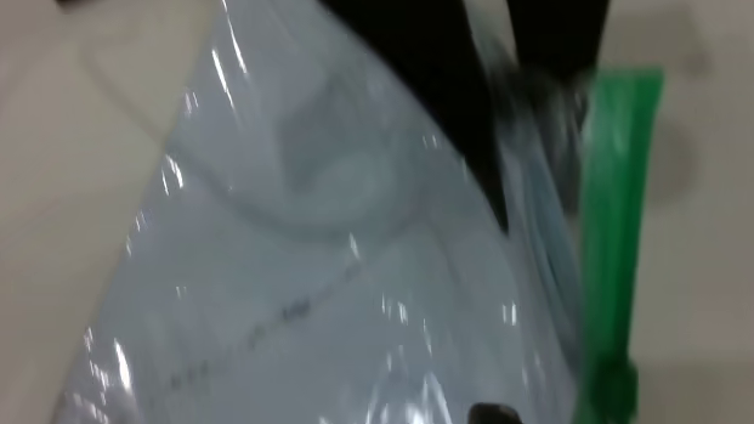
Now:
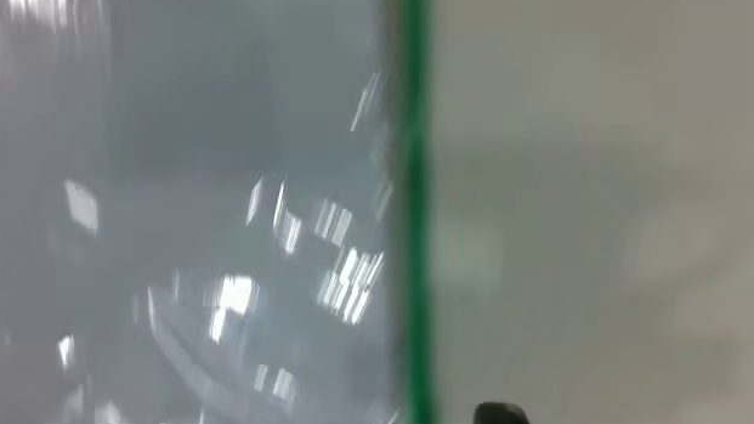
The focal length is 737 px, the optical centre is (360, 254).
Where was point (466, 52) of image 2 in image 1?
out of view
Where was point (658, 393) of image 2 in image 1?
out of view
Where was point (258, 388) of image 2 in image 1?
out of view
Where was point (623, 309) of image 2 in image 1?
out of view
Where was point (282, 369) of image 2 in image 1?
out of view
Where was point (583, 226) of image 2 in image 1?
out of view
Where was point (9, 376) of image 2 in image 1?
out of view
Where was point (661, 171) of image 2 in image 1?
out of view
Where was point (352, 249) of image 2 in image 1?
out of view
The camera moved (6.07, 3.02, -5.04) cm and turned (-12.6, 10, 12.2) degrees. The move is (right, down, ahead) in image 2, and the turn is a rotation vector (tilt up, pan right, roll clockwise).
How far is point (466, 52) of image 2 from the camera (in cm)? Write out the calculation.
Match in image 1: out of view, so can't triangulate
Estimated depth ~ 29.4 cm
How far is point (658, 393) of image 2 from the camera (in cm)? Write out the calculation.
Match in image 1: out of view, so can't triangulate
Estimated depth ~ 31.5 cm
